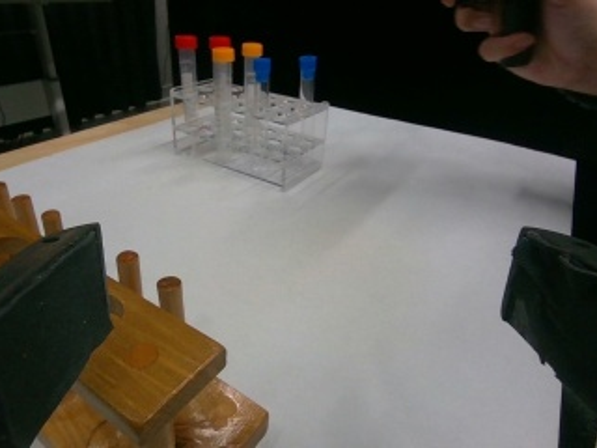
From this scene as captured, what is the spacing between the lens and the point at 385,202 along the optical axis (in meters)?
0.402

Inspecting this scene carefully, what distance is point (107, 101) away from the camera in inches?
93.34

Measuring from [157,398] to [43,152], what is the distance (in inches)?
19.74

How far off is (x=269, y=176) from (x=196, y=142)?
100mm

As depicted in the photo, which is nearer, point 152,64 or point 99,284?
point 99,284

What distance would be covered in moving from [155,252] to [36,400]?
0.830ft

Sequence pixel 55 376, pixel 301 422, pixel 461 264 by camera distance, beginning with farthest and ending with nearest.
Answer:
pixel 461 264 → pixel 301 422 → pixel 55 376

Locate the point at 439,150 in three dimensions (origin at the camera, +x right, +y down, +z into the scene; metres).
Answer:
(0.179, -0.095, 0.534)

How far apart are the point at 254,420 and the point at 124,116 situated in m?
2.638

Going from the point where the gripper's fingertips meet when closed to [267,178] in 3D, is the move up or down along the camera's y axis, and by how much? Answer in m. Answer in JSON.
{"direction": "up", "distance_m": 0.055}

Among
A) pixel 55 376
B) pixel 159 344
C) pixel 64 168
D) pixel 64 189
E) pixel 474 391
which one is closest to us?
pixel 55 376

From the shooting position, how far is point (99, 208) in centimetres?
35.1

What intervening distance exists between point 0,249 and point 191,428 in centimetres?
11.2

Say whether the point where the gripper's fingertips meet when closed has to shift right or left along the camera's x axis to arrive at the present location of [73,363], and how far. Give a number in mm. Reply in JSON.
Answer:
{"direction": "left", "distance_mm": 42}

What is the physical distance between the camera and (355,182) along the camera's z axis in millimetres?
439

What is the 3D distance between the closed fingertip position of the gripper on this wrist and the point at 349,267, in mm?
199

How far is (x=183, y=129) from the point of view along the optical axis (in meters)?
0.450

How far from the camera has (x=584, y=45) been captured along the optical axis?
1.130ft

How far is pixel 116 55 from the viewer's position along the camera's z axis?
7.570 ft

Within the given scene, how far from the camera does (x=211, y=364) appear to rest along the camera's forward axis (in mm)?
122

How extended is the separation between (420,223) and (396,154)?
0.539ft

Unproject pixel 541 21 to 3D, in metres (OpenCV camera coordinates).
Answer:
(0.200, -0.168, 0.350)

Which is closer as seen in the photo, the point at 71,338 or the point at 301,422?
the point at 71,338

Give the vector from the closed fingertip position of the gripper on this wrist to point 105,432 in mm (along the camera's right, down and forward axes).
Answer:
(-84, 82, 53)

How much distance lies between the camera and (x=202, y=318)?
0.823 feet

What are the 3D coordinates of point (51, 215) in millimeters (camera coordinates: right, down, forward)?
(-129, -4, 201)

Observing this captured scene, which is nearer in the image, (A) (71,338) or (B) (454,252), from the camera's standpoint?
(A) (71,338)
